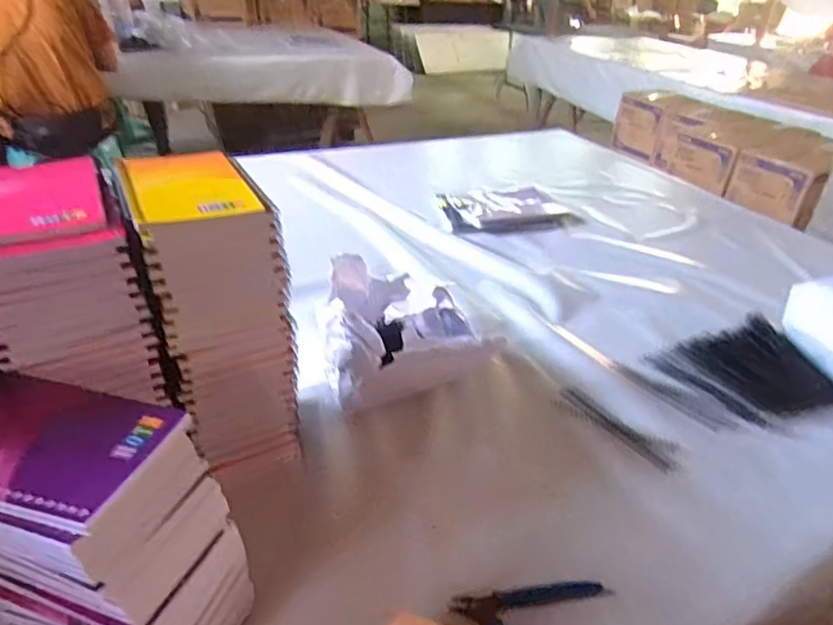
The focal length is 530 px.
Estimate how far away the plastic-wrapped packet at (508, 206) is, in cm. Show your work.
Edges: (446, 218), (569, 208)
Actual size ≈ 25.7 cm
Size in the image = √((569 − 446)² + (218 − 208)²) = 123 px
Distance = focal length × actual size / size in the image = 530 × 25.7 / 123 = 110.7 cm
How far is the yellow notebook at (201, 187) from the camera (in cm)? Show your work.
Edges: (125, 194), (250, 184)
Actual size ≈ 9.5 cm
Size in the image = √((250 − 125)² + (194 − 184)²) = 125 px
Distance = focal length × actual size / size in the image = 530 × 9.5 / 125 = 40.3 cm
